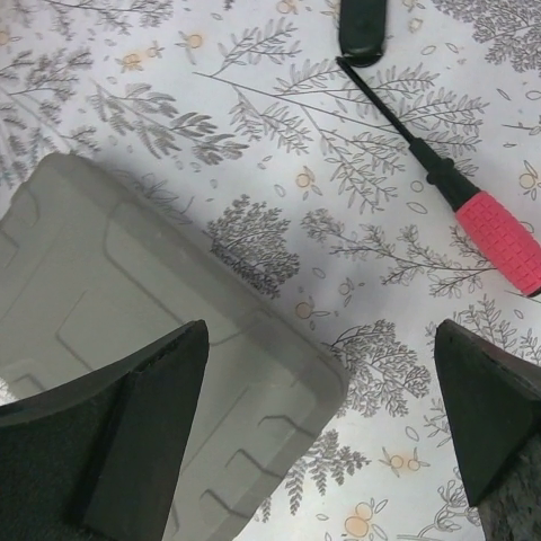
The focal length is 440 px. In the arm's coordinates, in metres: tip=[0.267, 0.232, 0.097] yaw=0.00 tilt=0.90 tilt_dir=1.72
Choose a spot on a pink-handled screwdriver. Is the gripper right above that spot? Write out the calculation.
Pink-handled screwdriver: at (499, 236)
Spot straight below the gripper: (355, 312)
Gap right in the picture ≈ 0.072 m
Gap up in the picture ≈ 0.038 m
Picture right, in the arm's axes = (cos(yaw), sin(yaw)) = (cos(0.00), sin(0.00)) = (1.000, 0.000)
Picture up, in the arm's axes = (-sin(yaw), cos(yaw)) = (0.000, 1.000)
Move = gap right × picture right + gap up × picture up = 0.072 × (1.000, 0.000) + 0.038 × (0.000, 1.000) = (0.072, 0.038) m
Target = tip + move = (0.267, 0.232) + (0.072, 0.038) = (0.339, 0.270) m
Length of the move = √(0.072² + 0.038²) = 0.081 m
Lined up (within 0.02 m)? 0.081 ≥ 0.02, so no
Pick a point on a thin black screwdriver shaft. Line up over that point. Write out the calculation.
Thin black screwdriver shaft: at (342, 61)
Spot straight below the gripper: (355, 312)
Gap right in the picture ≈ -0.005 m
Gap up in the picture ≈ 0.136 m
Picture right, in the arm's axes = (cos(yaw), sin(yaw)) = (cos(0.00), sin(0.00)) = (1.000, 0.000)
Picture up, in the arm's axes = (-sin(yaw), cos(yaw)) = (0.000, 1.000)
Move = gap right × picture right + gap up × picture up = -0.005 × (1.000, 0.000) + 0.136 × (0.000, 1.000) = (-0.005, 0.136) m
Target = tip + move = (0.267, 0.232) + (-0.005, 0.136) = (0.262, 0.368) m
Length of the move = √((-0.005)² + 0.136²) = 0.136 m
Lined up already (within 0.02 m)? 0.136 ≥ 0.02, so no
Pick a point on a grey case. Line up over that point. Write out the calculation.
Grey case: at (81, 278)
Spot straight below the gripper: (355, 312)
Gap right in the picture ≈ -0.128 m
Gap up in the picture ≈ 0.019 m
Picture right, in the arm's axes = (cos(yaw), sin(yaw)) = (cos(0.00), sin(0.00)) = (1.000, 0.000)
Picture up, in the arm's axes = (-sin(yaw), cos(yaw)) = (0.000, 1.000)
Move = gap right × picture right + gap up × picture up = -0.128 × (1.000, 0.000) + 0.019 × (0.000, 1.000) = (-0.128, 0.019) m
Target = tip + move = (0.267, 0.232) + (-0.128, 0.019) = (0.139, 0.251) m
Length of the move = √((-0.128)² + 0.019²) = 0.129 m
Lined up already (within 0.02 m)? 0.129 ≥ 0.02, so no
